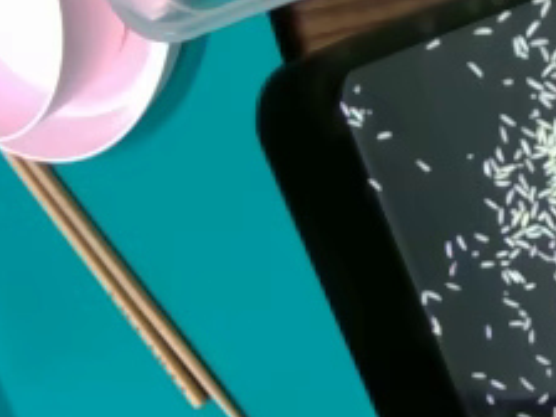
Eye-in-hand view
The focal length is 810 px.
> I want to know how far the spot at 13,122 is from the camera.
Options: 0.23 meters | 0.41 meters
0.41 meters
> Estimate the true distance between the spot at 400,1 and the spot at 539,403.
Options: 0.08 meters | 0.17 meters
0.17 meters
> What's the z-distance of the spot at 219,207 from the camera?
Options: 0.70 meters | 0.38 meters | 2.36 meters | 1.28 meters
0.38 meters
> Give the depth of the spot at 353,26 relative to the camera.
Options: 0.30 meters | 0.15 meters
0.30 meters
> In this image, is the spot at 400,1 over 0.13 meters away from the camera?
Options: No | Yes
Yes
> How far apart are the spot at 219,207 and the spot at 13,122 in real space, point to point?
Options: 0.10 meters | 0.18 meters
0.10 meters
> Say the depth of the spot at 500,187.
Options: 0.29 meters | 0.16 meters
0.29 meters
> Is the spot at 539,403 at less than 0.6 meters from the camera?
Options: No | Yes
Yes
